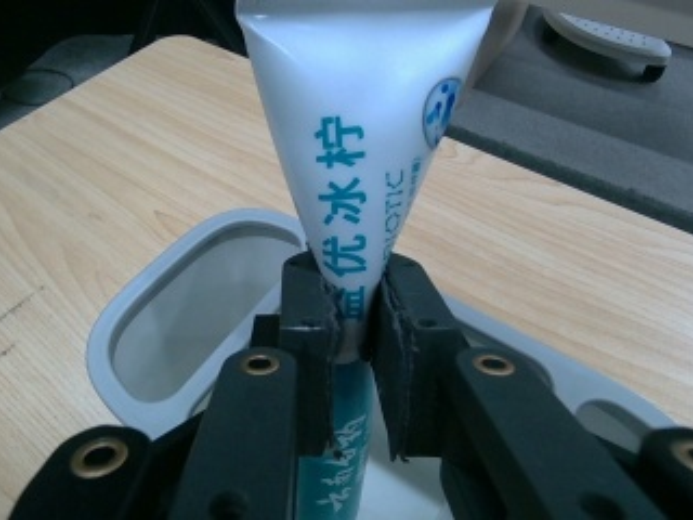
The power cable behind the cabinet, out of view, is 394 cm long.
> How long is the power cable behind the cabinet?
The power cable behind the cabinet is 394 cm long.
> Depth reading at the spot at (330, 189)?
It's roughly 8.1 cm from the lens.
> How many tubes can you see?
Just one.
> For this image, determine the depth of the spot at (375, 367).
It's roughly 9.6 cm from the lens.
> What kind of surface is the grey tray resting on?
It's resting on a table with a light wood-grain top.
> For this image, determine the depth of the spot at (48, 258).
It's about 26.9 cm away.
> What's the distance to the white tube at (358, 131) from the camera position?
I'd say 7.6 cm.
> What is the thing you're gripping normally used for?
It looks like a tube of toothpaste, which is normally used for brushing teeth.
